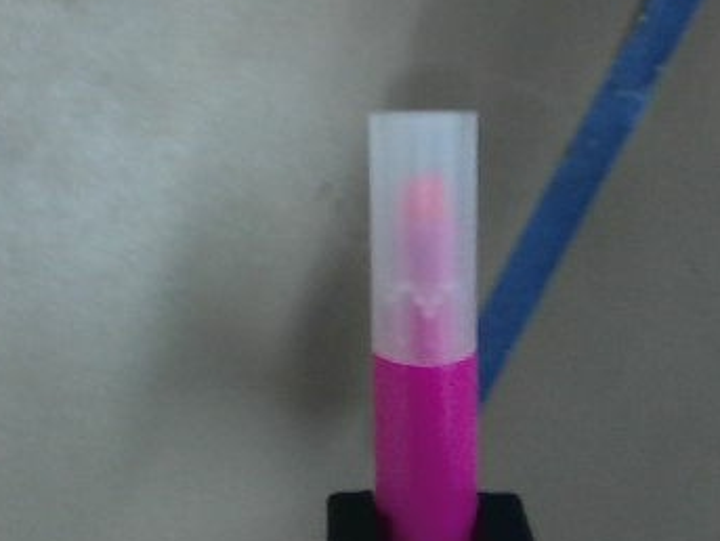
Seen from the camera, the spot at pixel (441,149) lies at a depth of 14.3 centimetres.
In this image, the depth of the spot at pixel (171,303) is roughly 19.2 centimetres.
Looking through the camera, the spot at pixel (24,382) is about 19.3 centimetres away.
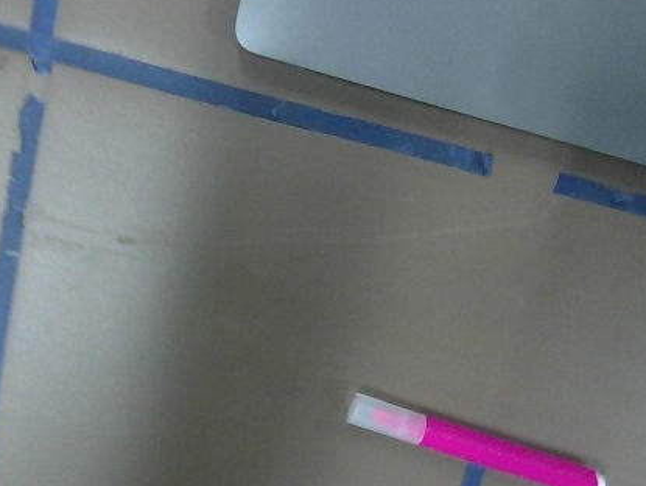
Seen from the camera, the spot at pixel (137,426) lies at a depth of 34.8 centimetres.
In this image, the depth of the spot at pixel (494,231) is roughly 34.4 centimetres.
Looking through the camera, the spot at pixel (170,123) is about 32.7 centimetres away.
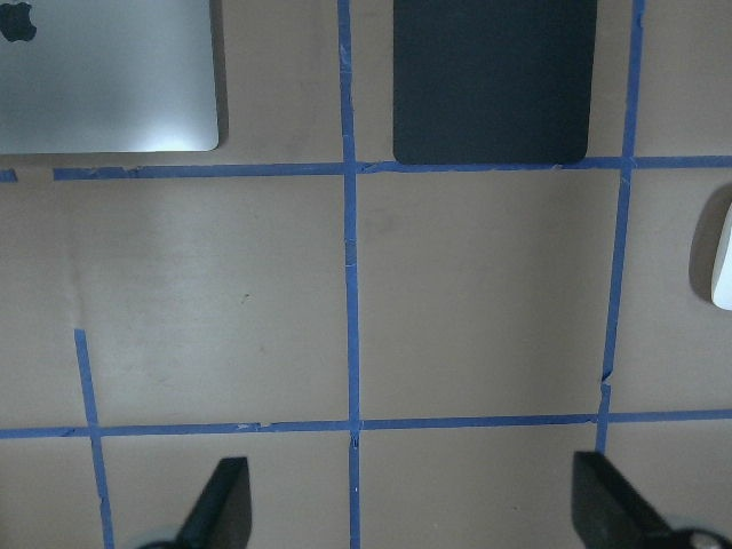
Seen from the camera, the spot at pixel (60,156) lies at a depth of 44.7 centimetres.
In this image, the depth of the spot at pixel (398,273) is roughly 47.5 centimetres.
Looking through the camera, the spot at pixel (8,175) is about 45.0 centimetres away.
